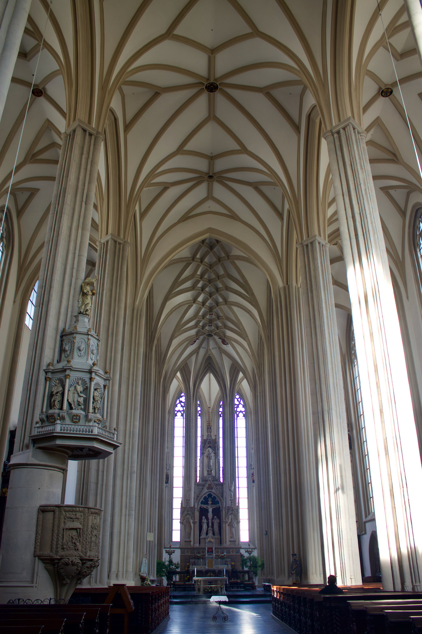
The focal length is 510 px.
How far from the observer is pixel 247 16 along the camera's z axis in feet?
41.3

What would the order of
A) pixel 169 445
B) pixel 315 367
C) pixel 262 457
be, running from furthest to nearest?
pixel 169 445, pixel 262 457, pixel 315 367

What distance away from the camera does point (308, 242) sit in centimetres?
1438

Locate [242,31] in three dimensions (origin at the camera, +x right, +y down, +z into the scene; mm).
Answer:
(802, -7355, 13047)

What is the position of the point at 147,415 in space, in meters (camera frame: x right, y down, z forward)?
(-2.87, 4.46, 22.86)

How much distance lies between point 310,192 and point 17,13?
10616 millimetres

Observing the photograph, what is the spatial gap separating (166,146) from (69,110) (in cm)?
583

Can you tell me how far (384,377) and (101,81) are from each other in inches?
349

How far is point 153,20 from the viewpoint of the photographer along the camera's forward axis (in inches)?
486

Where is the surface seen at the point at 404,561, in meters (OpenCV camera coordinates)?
(2.81, 3.56, 7.38)

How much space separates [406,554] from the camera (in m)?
7.40

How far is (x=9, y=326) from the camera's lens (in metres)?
16.9

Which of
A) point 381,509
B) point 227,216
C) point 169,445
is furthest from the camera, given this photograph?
point 169,445

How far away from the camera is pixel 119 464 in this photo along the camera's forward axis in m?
14.2

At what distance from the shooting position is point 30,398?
797 centimetres

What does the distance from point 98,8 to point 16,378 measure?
11.2 meters

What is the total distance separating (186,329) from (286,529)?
13962 millimetres

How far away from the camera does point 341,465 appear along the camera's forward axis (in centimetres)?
1135

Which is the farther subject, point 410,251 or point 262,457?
point 262,457

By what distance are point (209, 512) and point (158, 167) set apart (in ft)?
68.5

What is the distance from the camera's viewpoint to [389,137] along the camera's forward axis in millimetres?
14516

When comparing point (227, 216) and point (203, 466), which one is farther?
point (203, 466)

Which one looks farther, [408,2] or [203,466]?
[203,466]
